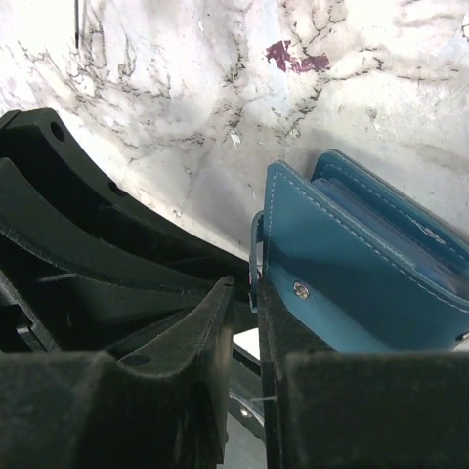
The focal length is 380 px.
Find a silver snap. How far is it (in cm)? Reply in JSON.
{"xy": [301, 290], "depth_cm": 15.1}
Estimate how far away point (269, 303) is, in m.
0.12
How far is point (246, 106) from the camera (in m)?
0.15
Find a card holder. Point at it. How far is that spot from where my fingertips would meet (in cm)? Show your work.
Where the fingertips would meet: at (246, 287), depth ≈ 14.9 cm
Card holder: at (362, 264), depth ≈ 11.8 cm
Forward = object depth - fingertip depth = 11.8 - 14.9 = -3.1 cm
Right of the fingertips ≈ 3.7 cm
Down from the fingertips ≈ -1.1 cm
Straight-line distance = sqrt(forward^2 + right^2 + down^2) = sqrt((-3.1)^2 + 3.7^2 + (-1.1)^2) = 5.0 cm
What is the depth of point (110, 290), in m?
0.14
